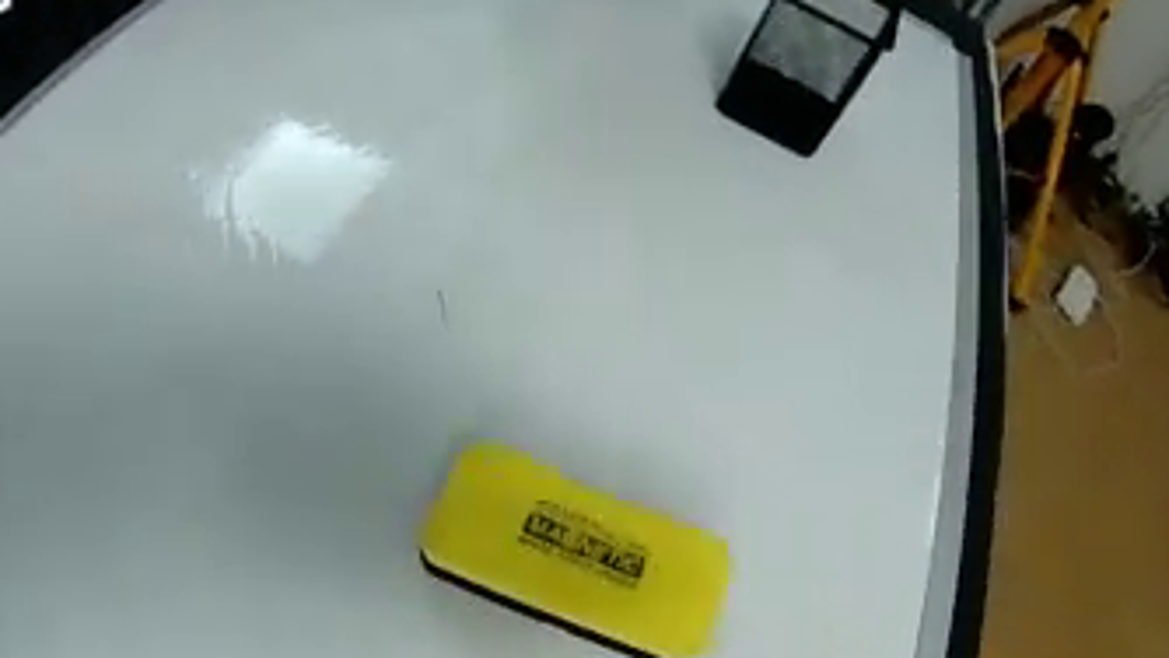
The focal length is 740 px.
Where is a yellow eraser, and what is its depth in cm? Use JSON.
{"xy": [526, 537], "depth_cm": 25.9}
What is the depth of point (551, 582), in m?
0.25
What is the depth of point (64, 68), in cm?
32.1
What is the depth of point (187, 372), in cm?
27.0
